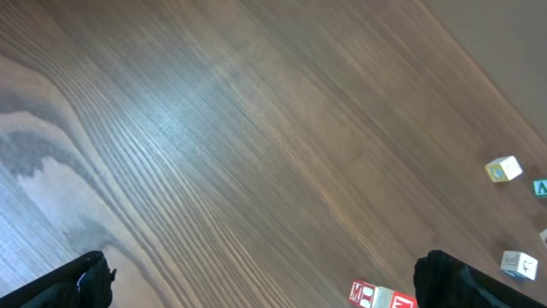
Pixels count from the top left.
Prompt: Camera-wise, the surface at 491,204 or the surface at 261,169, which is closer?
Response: The surface at 261,169

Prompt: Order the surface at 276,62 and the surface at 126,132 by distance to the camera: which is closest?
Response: The surface at 126,132

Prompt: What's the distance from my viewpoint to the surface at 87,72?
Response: 16.2 inches

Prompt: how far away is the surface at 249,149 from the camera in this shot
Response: 17.3 inches

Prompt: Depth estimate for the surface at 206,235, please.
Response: 15.8 inches

